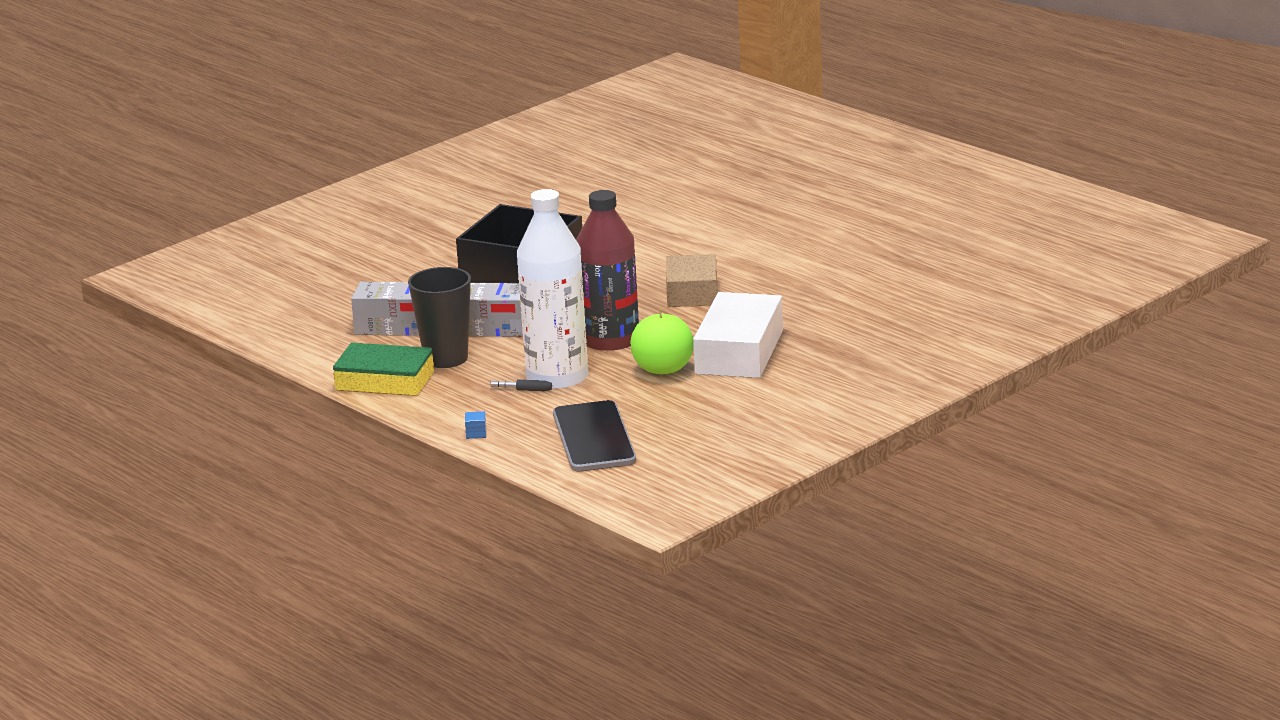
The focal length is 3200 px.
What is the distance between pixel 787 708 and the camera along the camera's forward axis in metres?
4.55

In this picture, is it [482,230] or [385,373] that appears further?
[482,230]

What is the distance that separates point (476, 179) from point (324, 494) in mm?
1293

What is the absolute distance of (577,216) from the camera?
3.75 meters

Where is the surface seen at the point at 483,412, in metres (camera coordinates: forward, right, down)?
(3.396, -0.166, 0.056)

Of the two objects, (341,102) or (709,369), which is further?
(341,102)

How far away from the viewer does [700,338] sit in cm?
348.2

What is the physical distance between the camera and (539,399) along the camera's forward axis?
3465 millimetres

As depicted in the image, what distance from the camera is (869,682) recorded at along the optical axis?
460.4cm

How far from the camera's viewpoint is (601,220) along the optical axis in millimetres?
3515

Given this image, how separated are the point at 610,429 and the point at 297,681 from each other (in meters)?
1.45

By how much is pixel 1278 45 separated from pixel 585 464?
152.36 inches

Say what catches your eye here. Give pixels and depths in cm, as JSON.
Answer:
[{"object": "cube", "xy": [475, 424], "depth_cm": 338.2}, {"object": "bottle", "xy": [608, 275], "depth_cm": 352.6}]

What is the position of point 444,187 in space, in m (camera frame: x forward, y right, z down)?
(4.017, -0.245, -0.217)

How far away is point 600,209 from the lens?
3511 millimetres

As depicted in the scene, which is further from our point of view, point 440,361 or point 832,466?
point 440,361

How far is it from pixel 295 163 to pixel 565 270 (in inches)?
124.21

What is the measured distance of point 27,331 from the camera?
229.92 inches
